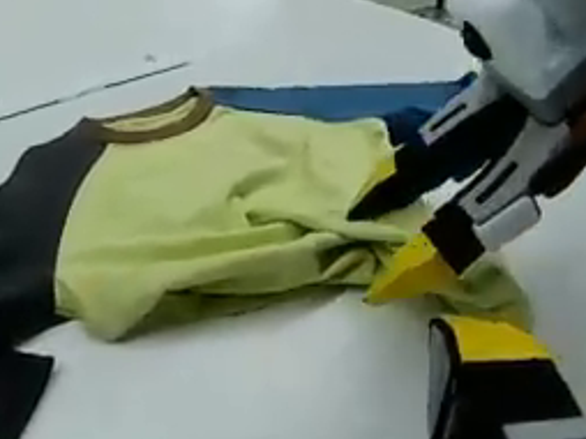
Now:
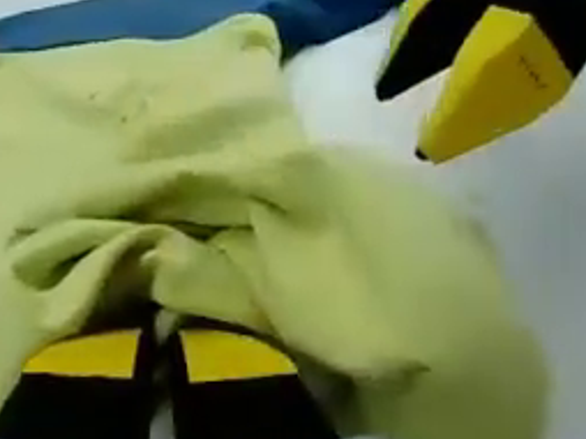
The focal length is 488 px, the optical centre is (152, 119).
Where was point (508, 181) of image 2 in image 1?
hidden
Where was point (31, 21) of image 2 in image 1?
[245, 93]
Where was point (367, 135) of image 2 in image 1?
hidden
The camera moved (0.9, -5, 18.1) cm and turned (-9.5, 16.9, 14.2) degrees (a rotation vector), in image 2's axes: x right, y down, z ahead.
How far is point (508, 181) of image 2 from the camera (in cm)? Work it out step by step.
In image 1: hidden, so can't triangulate
Depth ≈ 16.7 cm
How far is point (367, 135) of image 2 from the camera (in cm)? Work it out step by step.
In image 1: hidden, so can't triangulate
Depth ≈ 19.8 cm
